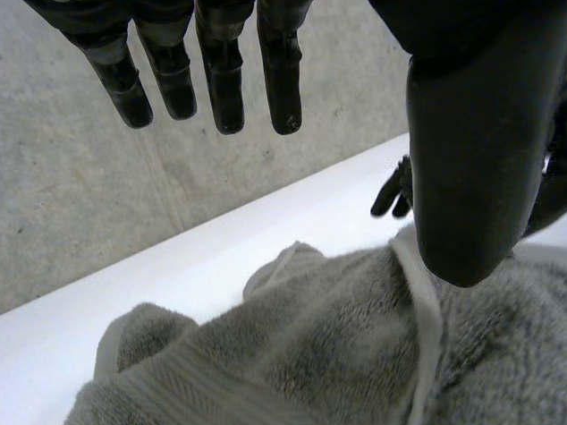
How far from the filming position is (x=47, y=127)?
49.3cm

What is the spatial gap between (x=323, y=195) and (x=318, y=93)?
263 millimetres

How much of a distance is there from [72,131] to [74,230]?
146 millimetres

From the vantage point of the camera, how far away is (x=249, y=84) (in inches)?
25.87

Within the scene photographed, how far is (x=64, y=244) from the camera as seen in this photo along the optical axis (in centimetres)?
52.0

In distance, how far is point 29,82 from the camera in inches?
18.70

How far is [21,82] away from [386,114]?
2.402ft

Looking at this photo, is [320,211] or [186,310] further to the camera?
[320,211]

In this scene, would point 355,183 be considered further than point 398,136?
No

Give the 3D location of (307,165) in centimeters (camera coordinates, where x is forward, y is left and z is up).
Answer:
(75.4, -5.1, 10.2)

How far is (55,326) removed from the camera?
1.395 feet

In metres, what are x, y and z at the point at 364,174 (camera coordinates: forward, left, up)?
(0.661, -0.152, 0.071)

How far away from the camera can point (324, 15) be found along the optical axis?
731 millimetres

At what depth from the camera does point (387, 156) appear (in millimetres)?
751

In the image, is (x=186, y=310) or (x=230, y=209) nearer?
(x=186, y=310)

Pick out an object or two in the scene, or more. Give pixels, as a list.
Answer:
- towel (293, 348)

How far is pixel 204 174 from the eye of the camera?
2.061 ft

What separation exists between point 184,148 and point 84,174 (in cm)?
16.0
